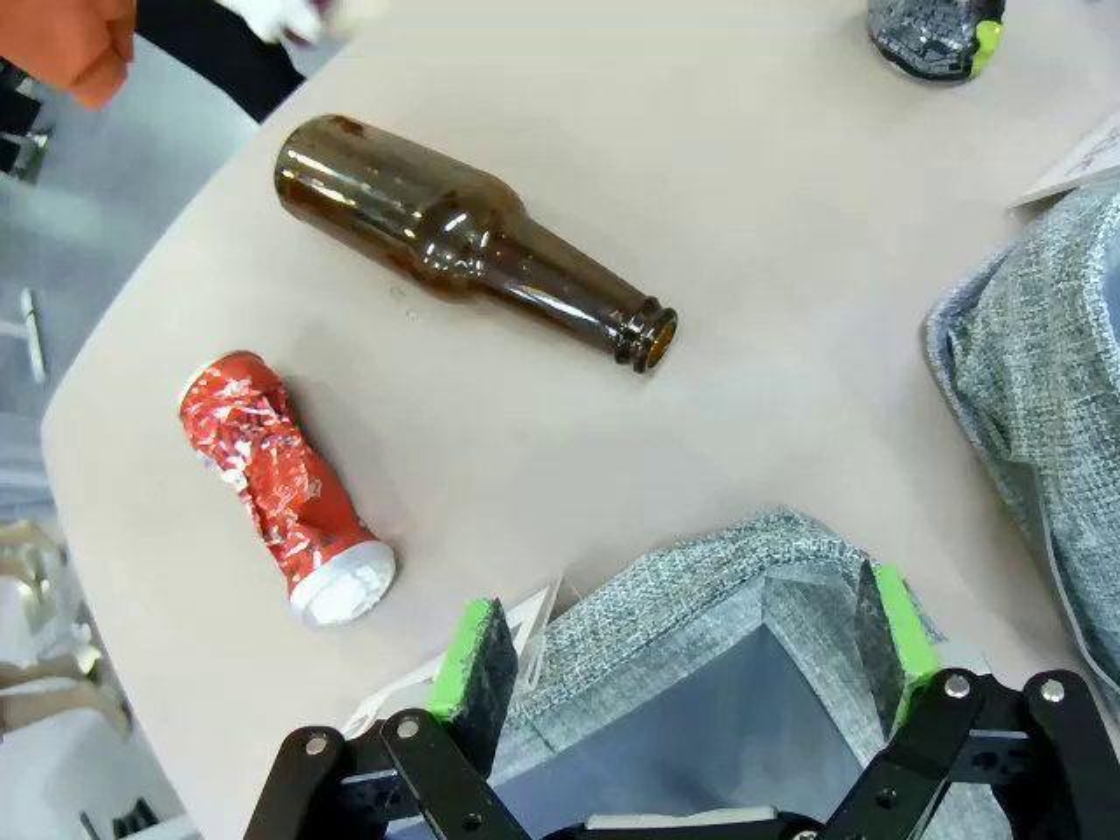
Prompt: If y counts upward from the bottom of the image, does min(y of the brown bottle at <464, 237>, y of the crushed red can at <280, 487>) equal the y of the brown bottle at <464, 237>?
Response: No.

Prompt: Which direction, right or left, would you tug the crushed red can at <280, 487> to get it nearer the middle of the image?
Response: Right.

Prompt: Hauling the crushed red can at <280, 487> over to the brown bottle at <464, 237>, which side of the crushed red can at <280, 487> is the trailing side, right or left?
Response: Left.

